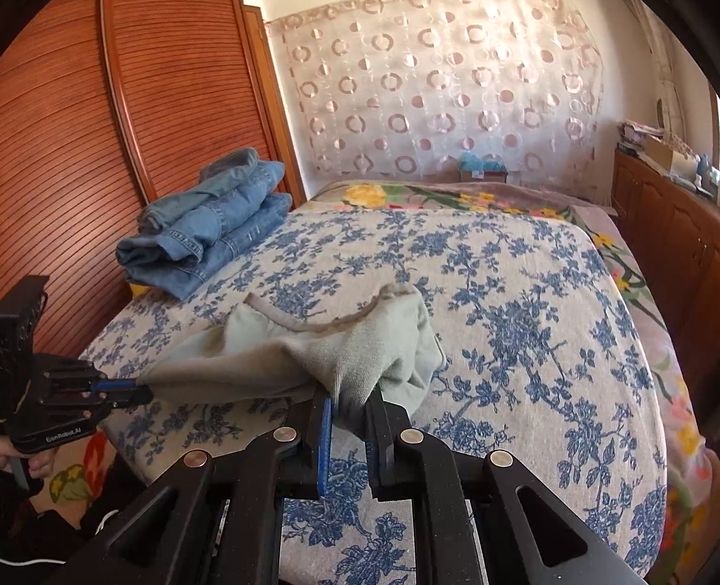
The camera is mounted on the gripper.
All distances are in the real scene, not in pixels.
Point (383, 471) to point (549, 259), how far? Approximately 33.4 cm.
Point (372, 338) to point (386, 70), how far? Approximately 215.2 cm.
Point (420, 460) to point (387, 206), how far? Approximately 125.4 cm.
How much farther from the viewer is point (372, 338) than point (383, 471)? Approximately 5.4 cm.
